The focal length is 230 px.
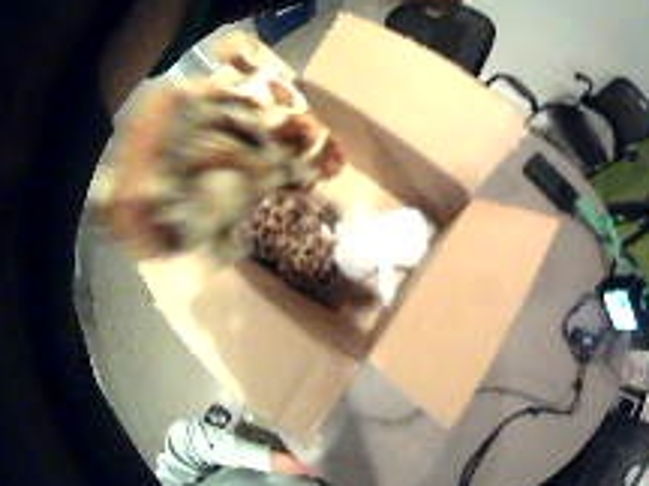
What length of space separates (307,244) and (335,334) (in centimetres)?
13.3

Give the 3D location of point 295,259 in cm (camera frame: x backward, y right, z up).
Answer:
(-32.8, -4.0, -2.3)

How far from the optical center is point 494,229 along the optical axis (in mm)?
168

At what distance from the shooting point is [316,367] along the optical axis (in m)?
0.19

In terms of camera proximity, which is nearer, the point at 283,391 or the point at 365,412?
the point at 283,391

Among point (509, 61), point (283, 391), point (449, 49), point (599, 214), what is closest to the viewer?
point (283, 391)

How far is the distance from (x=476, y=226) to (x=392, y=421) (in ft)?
1.10

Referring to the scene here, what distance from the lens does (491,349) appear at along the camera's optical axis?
0.12m

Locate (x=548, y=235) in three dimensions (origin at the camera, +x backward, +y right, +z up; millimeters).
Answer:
(-122, 174, 6)

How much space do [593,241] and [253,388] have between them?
698mm

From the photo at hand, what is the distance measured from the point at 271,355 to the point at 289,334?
0.086 feet

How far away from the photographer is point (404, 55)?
18.7 centimetres

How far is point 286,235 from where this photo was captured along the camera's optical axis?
339 millimetres

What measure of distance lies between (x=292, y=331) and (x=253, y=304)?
4.2 centimetres

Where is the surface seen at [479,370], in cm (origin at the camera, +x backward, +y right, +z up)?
(-11.7, 9.8, -9.1)

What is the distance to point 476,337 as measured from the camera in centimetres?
13.2

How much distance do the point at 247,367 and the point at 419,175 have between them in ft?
0.90

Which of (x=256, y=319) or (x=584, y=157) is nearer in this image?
(x=256, y=319)

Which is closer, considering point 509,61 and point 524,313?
point 524,313

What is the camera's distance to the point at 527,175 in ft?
1.10

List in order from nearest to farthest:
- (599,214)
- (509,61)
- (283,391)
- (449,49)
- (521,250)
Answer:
1. (521,250)
2. (283,391)
3. (599,214)
4. (449,49)
5. (509,61)

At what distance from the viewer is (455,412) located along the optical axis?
11.4 centimetres

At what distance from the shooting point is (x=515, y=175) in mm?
350
